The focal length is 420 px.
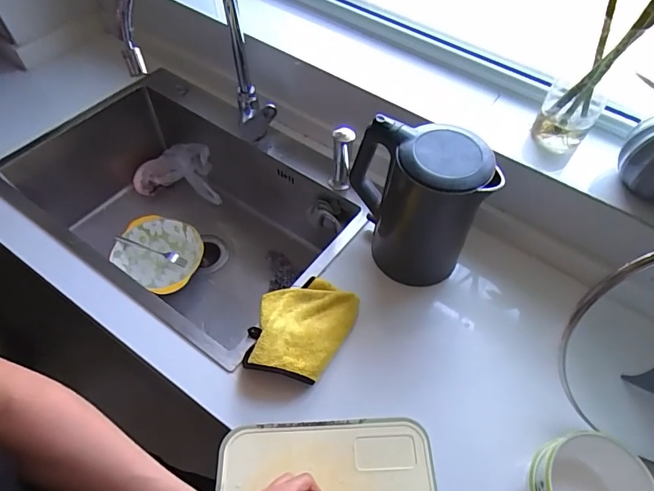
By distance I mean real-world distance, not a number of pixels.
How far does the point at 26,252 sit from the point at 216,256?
14.31 inches

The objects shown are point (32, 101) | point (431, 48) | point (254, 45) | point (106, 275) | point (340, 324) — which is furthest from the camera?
point (32, 101)

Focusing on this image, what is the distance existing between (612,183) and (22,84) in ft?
4.070

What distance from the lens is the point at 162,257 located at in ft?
3.089

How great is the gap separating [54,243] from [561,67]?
138.2cm

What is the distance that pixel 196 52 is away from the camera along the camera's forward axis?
0.998 meters

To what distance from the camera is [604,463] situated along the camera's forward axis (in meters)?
0.482

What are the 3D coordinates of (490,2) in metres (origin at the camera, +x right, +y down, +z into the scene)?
(0.421, -0.618, 1.118)

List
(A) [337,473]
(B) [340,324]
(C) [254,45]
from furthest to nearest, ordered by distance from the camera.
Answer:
(C) [254,45]
(B) [340,324]
(A) [337,473]

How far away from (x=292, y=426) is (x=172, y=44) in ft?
2.991

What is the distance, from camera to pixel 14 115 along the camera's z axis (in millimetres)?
1031

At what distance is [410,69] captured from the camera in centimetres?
84.1

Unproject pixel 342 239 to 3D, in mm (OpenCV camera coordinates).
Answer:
(28, -8, 751)

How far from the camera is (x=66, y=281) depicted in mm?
693

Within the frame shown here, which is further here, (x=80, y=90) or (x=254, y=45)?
(x=80, y=90)

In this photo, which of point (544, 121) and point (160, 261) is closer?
point (544, 121)

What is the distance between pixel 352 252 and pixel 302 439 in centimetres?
32.6

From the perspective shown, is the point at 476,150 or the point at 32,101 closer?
the point at 476,150

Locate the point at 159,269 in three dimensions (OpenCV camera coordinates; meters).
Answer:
(-0.367, 0.056, 0.932)

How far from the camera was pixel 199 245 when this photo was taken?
933 millimetres

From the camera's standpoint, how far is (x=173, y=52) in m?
1.033

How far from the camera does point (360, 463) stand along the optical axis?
0.535m

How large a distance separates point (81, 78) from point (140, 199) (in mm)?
301
